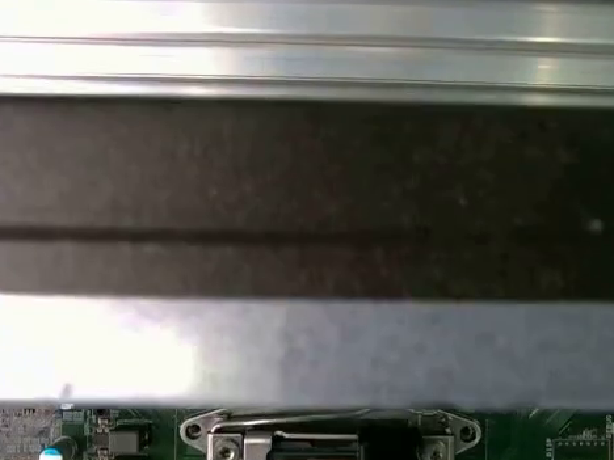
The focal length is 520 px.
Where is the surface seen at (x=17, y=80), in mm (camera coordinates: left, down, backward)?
(117, -61, -218)

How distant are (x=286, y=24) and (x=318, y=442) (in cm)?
15.8

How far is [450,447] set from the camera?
172 mm

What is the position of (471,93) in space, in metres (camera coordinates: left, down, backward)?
(-0.067, -0.055, -0.206)

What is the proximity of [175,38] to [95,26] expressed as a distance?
3.2cm

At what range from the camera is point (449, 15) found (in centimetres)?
20.4

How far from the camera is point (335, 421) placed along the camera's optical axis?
177 millimetres

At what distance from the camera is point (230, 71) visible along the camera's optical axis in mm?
212

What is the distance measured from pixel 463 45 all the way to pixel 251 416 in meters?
0.162

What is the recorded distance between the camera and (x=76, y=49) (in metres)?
0.215

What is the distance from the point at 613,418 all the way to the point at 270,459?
0.119m

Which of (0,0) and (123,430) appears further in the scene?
(0,0)

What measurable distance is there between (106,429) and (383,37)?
178 millimetres

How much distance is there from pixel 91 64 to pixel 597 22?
8.09 inches

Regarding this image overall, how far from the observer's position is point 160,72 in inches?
8.40

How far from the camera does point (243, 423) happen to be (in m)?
0.174

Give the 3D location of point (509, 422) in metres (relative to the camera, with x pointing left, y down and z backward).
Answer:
(-0.070, 0.067, -0.175)

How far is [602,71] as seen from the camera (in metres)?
0.202

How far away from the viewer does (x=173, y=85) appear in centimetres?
21.3
